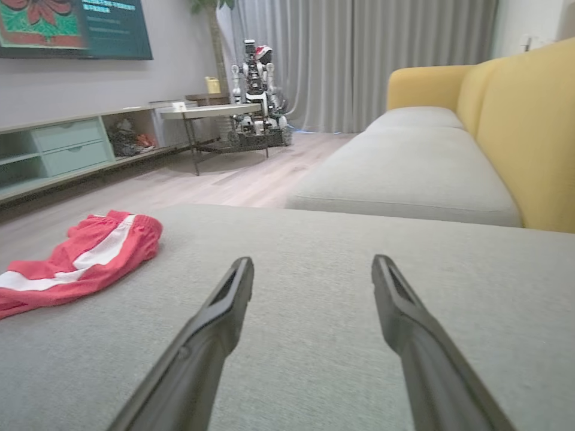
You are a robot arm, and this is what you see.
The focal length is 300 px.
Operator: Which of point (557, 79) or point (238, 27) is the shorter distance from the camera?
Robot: point (557, 79)
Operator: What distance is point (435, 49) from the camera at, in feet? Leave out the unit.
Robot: 10.1
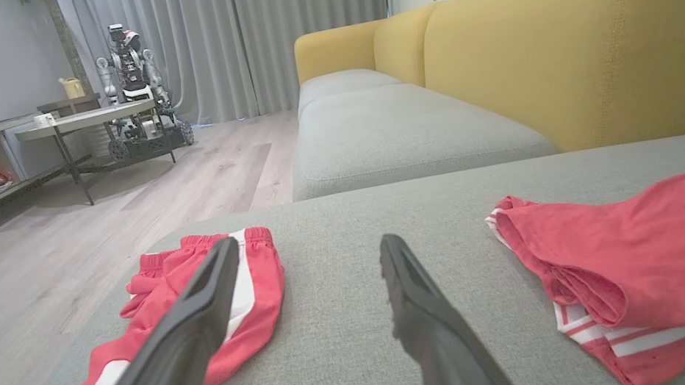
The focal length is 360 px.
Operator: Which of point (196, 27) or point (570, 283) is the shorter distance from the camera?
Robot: point (570, 283)
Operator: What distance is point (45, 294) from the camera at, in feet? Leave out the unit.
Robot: 3.8
